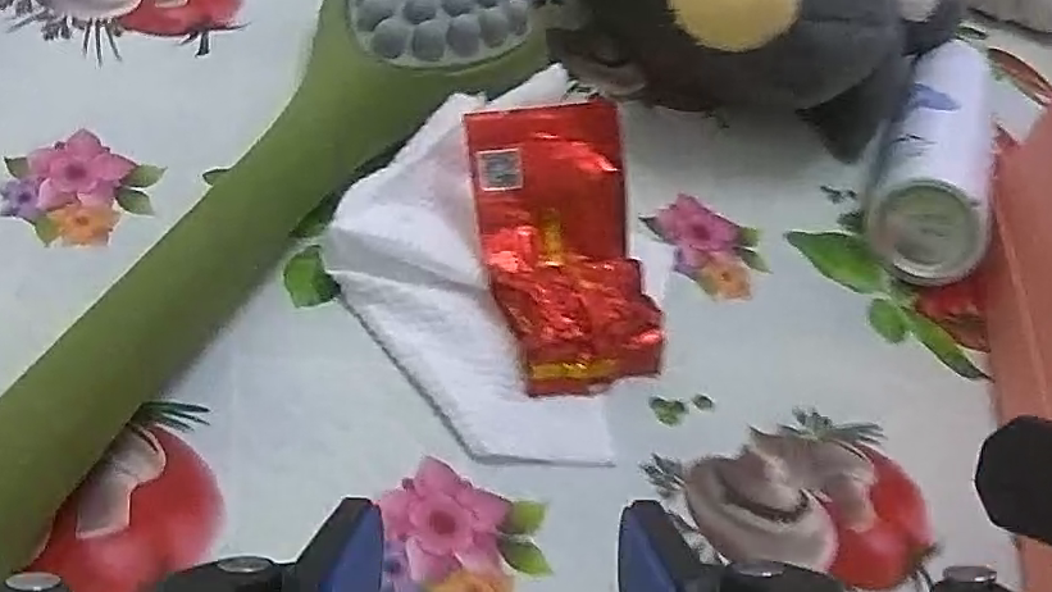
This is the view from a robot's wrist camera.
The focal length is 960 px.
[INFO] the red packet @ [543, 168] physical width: 5.3cm.
